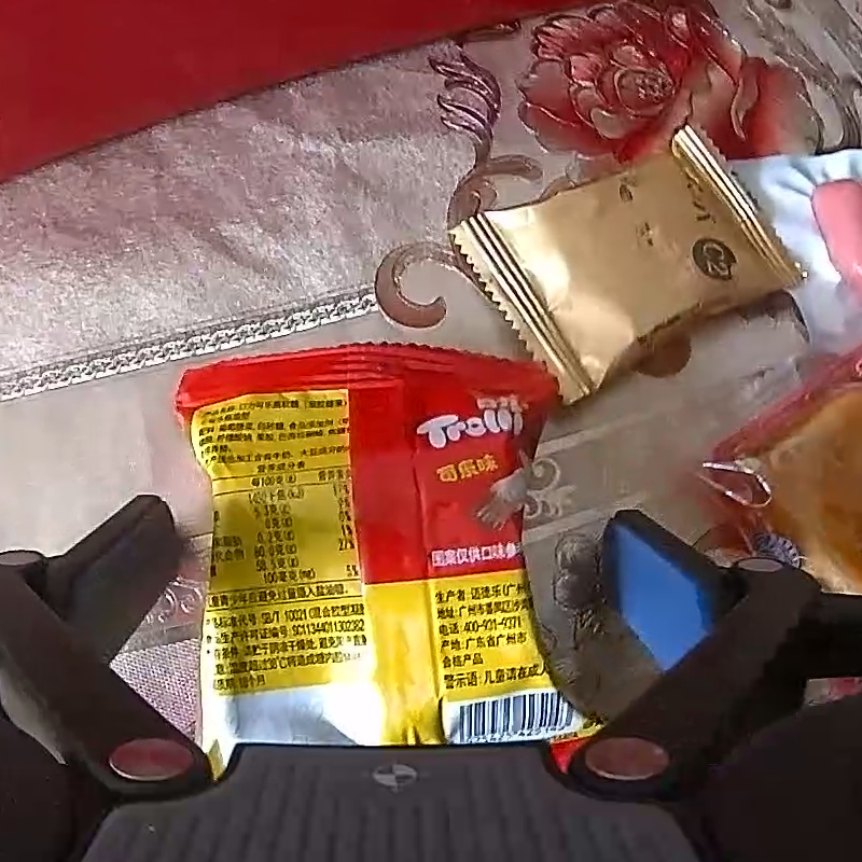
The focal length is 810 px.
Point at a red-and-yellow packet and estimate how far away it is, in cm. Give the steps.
Position in the image: (369, 608)
Endpoints: (213, 562), (520, 536)
Span in pixels = √((520 - 213)² + (562 - 536)²) = 308 px
Physical span ≈ 5.4 cm
Distance from the camera = focal length × physical span / span in pixels = 810 × 5.4 / 308 = 14.2 cm
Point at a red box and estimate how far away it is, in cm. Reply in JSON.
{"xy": [81, 29], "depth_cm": 16.4}
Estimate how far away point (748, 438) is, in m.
0.163
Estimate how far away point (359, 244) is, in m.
0.188
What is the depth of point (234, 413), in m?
0.149
